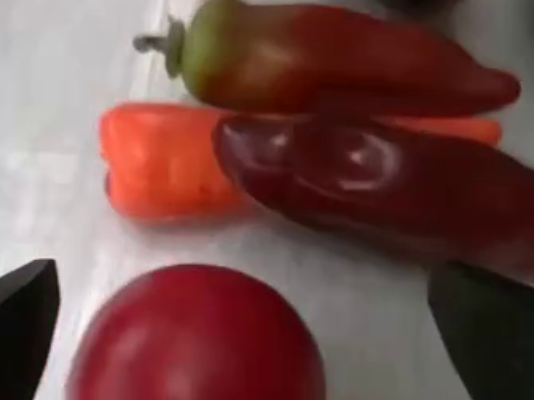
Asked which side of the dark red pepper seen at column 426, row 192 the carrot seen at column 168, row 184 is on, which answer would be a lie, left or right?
right
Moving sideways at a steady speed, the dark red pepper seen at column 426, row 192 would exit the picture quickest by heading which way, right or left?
right
